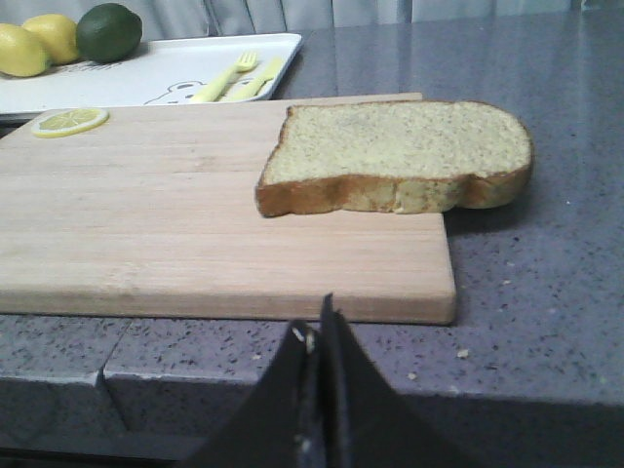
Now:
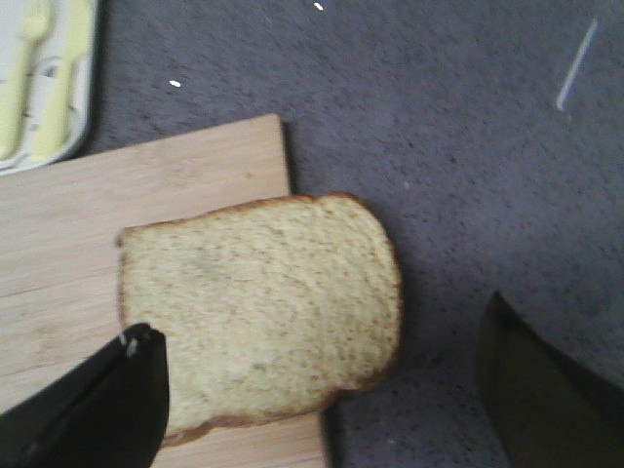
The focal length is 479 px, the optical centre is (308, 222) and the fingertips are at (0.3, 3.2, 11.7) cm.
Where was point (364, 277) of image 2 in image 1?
[496, 134]
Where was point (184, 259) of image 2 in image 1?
[339, 118]
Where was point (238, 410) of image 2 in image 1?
[372, 174]
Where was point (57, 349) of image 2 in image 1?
[213, 166]
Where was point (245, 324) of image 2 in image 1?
[385, 142]
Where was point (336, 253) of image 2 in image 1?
[471, 123]
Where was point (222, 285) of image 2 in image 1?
[369, 127]
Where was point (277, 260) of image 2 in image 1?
[418, 121]
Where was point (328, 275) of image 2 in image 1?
[463, 130]
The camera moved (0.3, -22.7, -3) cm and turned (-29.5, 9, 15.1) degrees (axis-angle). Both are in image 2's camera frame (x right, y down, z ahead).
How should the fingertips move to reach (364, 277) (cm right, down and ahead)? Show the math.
In image 1: (496, 134)
Lens distortion: small
Without the rotation = (496, 134) rotated by (29.5, -9, -15.1) degrees = (381, -216)
Parallax in y = -216 - 277 = -493 px
Pixels from centre = -216 - 222 = -438 px
Depth = (focal length * move down - pixels from centre * move ahead) / parallax = (479 * (-22.7) - (-438) * (-3)) / (-493) = (-10873.3 - 1314) / (-493) = -12187.3 / (-493) = 24.7 cm
Right of the camera = (x - centre x) * depth / focal length = (364 - 308) * 24.7 / 479 = 2.9 cm
Down from the camera = (y - centre y) * depth / focal length = (277 - 222) * 24.7 / 479 = 2.8 cm
From the fingertips = (right, down, depth) - fingertips = (2.9, 2.8, 24.7) - (0.3, 3.2, 11.7) = (2.6, -0.4, 13.0) cm
Between the fingers? no
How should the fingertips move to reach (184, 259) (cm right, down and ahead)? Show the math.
In image 1: (339, 118)
Lens distortion: small
Without the rotation = (339, 118) rotated by (29.5, -9, -15.1) degrees = (183, -200)
Parallax in y = -200 - 259 = -459 px
Pixels from centre = -200 - 222 = -422 px
Depth = (focal length * move down - pixels from centre * move ahead) / parallax = (479 * (-22.7) - (-422) * (-3)) / (-459) = (-10873.3 - 1266) / (-459) = -12139.3 / (-459) = 26.4 cm
Right of the camera = (x - centre x) * depth / focal length = (184 - 308) * 26.4 / 479 = -6.8 cm
Down from the camera = (y - centre y) * depth / focal length = (259 - 222) * 26.4 / 479 = 2.0 cm
From the fingertips = (right, down, depth) - fingertips = (-6.8, 2.0, 26.4) - (0.3, 3.2, 11.7) = (-7.1, -1.2, 14.7) cm
Between the fingers? no
